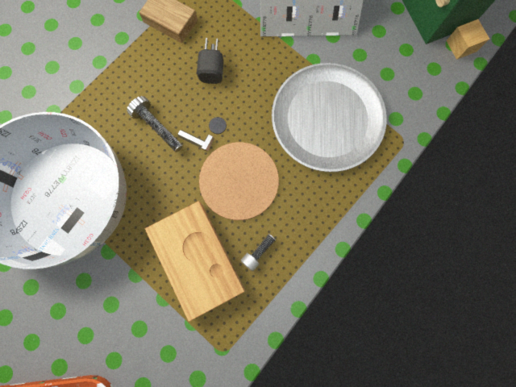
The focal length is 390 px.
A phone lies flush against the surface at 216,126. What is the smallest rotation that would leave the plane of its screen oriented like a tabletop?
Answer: 0 degrees
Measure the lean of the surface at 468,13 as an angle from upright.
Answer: 0 degrees
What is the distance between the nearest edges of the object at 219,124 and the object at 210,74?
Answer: 1.7 in
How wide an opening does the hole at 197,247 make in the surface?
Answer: 1.3 in
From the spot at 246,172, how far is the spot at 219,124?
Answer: 2.7 in
